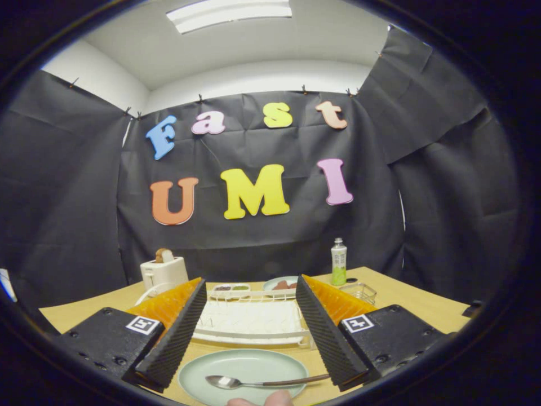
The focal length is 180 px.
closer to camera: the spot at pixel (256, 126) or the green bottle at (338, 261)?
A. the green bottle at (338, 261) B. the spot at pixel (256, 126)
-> A. the green bottle at (338, 261)
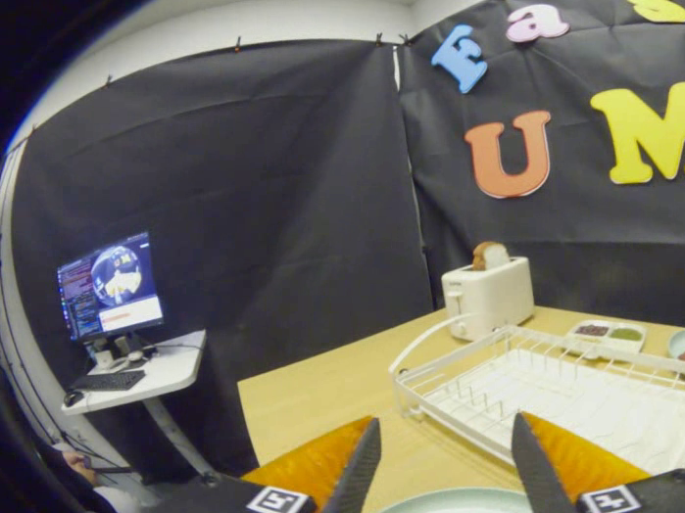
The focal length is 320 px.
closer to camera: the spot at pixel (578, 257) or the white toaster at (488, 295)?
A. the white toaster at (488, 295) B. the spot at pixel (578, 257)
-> A. the white toaster at (488, 295)
